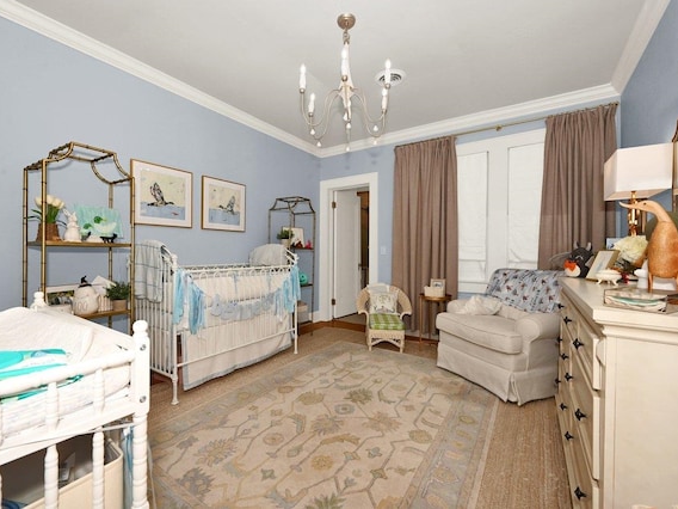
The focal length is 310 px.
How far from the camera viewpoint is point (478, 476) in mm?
1675

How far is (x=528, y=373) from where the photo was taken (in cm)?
246

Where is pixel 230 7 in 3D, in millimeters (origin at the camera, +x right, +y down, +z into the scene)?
(-721, -1642, 2079)

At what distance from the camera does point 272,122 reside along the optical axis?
4.00 metres

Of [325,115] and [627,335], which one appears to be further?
[325,115]

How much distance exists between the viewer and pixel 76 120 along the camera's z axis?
2.40 meters

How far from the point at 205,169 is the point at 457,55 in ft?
8.65

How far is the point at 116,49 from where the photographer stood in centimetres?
255

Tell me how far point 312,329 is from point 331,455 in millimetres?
2899

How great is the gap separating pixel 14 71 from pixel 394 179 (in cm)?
372

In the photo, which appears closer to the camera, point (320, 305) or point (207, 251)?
point (207, 251)

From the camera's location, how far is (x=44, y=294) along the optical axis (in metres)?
1.97

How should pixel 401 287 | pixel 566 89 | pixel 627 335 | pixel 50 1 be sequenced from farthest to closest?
1. pixel 401 287
2. pixel 566 89
3. pixel 50 1
4. pixel 627 335

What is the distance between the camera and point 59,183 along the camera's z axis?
2327 millimetres

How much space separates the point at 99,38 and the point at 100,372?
273 cm

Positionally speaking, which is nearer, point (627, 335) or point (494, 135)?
point (627, 335)

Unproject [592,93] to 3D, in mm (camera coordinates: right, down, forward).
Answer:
(2522, -1600, 3183)

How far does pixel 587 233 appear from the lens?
319 centimetres

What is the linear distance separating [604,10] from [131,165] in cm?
376

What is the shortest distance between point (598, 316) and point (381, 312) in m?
3.09

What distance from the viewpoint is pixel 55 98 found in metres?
2.29

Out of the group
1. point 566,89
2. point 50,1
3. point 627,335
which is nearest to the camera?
point 627,335

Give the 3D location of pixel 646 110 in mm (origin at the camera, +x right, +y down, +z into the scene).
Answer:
(2297, -1077, 2399)
